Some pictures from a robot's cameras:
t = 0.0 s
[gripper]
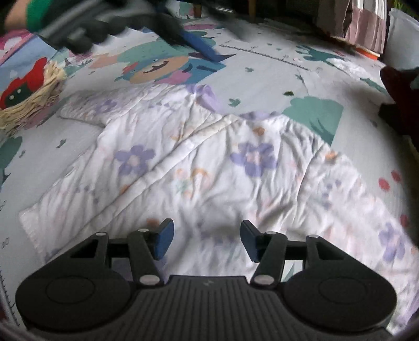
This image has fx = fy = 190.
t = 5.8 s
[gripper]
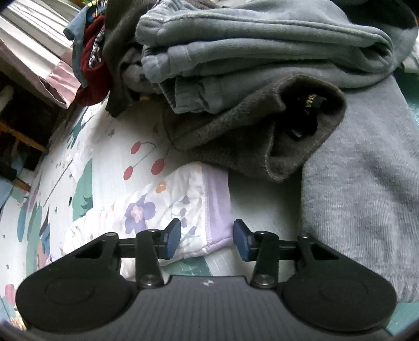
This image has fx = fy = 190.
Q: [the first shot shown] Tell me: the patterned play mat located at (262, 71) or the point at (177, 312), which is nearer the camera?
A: the point at (177, 312)
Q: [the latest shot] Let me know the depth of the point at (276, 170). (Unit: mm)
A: 142 mm
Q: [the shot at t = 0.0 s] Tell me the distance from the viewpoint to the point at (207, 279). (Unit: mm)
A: 58 mm
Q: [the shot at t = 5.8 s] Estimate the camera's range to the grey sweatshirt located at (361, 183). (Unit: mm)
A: 98 mm
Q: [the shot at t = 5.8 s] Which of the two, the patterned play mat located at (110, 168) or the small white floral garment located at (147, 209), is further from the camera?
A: the patterned play mat
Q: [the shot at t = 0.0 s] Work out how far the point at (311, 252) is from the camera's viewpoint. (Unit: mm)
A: 71 mm
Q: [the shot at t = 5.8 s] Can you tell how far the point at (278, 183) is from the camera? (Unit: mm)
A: 172 mm
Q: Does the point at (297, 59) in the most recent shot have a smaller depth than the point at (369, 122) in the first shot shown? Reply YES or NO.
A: YES
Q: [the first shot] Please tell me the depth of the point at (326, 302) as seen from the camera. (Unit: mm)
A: 40 mm
